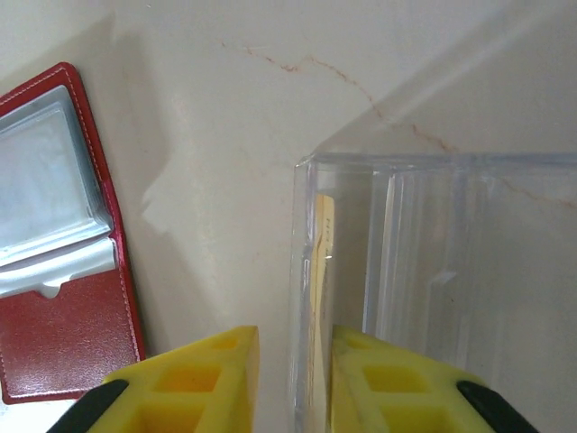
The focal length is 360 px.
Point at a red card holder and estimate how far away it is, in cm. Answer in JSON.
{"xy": [65, 338], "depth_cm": 17.8}
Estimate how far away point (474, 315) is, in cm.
12.0
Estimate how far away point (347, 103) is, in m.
0.128
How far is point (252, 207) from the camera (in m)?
0.144
